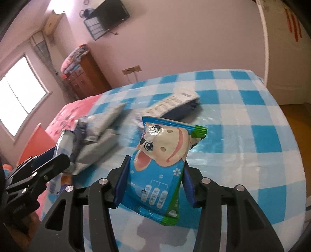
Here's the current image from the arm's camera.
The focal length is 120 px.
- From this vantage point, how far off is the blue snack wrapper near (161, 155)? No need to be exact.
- 0.11 metres
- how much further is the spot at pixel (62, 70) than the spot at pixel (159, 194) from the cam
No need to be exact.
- 1.41 metres
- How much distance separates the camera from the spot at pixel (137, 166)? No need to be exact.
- 0.10 metres
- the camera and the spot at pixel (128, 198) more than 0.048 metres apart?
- Yep
